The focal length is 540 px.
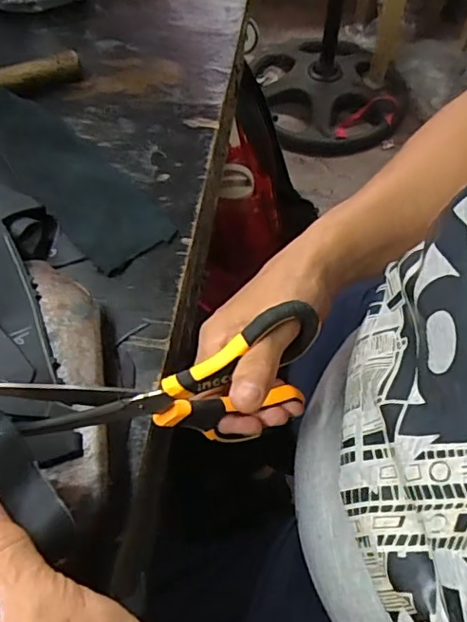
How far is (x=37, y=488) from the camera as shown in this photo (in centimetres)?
25.1

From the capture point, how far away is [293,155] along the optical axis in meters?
1.489

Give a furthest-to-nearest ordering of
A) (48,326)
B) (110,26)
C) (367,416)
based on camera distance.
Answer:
(110,26), (48,326), (367,416)

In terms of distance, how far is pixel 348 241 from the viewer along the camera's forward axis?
0.342 meters

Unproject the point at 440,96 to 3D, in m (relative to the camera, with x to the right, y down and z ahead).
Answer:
(0.579, -0.596, 1.542)

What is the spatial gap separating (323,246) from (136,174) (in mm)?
194

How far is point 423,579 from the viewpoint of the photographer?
0.749 feet

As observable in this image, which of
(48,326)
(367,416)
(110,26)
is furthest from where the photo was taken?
(110,26)

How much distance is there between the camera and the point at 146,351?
0.367 m

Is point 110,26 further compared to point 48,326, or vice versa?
point 110,26

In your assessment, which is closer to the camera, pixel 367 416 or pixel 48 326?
pixel 367 416

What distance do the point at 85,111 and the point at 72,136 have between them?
0.124ft

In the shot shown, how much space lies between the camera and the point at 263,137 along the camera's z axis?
2.577ft

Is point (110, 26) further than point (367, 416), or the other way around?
point (110, 26)

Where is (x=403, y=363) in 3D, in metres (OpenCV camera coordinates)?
(0.087, 0.027, 0.275)

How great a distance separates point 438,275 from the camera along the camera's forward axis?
0.808 ft

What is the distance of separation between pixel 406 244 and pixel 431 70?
138.8 cm

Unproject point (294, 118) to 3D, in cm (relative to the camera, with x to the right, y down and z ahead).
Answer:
(17.4, -54.0, 156.3)

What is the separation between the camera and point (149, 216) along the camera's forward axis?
0.430 metres

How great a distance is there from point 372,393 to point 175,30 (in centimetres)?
44.4

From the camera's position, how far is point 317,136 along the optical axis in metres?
1.519

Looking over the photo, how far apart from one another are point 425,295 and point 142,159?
0.959 feet

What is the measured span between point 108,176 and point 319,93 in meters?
1.241
